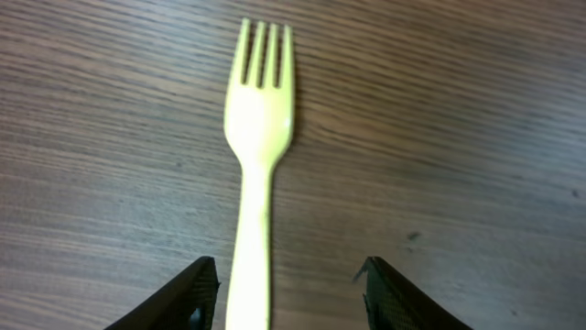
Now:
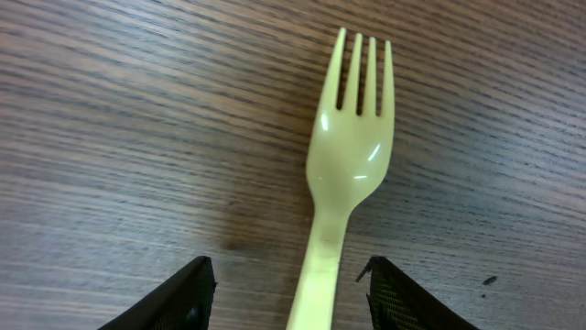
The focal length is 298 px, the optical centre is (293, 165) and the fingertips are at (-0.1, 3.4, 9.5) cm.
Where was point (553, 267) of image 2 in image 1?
[474, 224]
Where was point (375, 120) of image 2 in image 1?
[274, 91]
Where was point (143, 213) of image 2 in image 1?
[116, 172]
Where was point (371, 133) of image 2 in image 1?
[272, 102]
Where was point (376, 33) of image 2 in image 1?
[277, 19]
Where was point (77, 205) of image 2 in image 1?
[69, 166]
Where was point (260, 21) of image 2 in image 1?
[185, 18]
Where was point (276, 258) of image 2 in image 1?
[219, 210]
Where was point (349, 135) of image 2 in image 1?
[255, 105]
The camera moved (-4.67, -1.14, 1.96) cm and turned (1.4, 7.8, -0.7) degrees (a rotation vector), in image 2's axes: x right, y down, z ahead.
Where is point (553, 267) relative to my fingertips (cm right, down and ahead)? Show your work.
Same point in image 1: (474, 224)
Lens distortion: small
Without the rotation = (474, 224) rotated by (-1.4, -7.8, 0.7) degrees = (422, 229)
Disparity in x = 422 - 553 = -131 px
Pixels from centre = 422 - 293 = 129 px
Depth = (focal length * move right - pixels from centre * move ahead) / disparity = (298 * (-4.67) - 129 * 1.96) / (-131) = (-1391.66 - 252.84) / (-131) = -1644.5 / (-131) = 12.6 cm
Right of the camera = (x - centre x) * depth / focal length = (553 - 293) * 12.6 / 298 = 11.0 cm
Down from the camera = (y - centre y) * depth / focal length = (267 - 165) * 12.6 / 298 = 4.3 cm
From the fingertips = (right, down, depth) - fingertips = (11.0, 4.3, 12.6) - (-0.1, 3.4, 9.5) = (11.1, 0.9, 3.1) cm
If I closed now, would that point be between the fingertips? no
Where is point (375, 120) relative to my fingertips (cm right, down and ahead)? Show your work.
Same point in image 1: (274, 91)
Lens distortion: small
Without the rotation = (274, 91) rotated by (-1.4, -7.8, 0.7) degrees = (234, 97)
Disparity in x = 234 - 375 = -141 px
Pixels from centre = 234 - 293 = -59 px
Depth = (focal length * move right - pixels from centre * move ahead) / disparity = (298 * (-4.67) - (-59) * 1.96) / (-141) = (-1391.66 - (-115.64)) / (-141) = -1276.02 / (-141) = 9.0 cm
Right of the camera = (x - centre x) * depth / focal length = (375 - 293) * 9.0 / 298 = 2.5 cm
Down from the camera = (y - centre y) * depth / focal length = (120 - 165) * 9.0 / 298 = -1.4 cm
From the fingertips = (right, down, depth) - fingertips = (2.5, -1.4, 9.0) - (-0.1, 3.4, 9.5) = (2.6, -4.8, -0.5) cm
If I closed now, would that point be between the fingertips? no
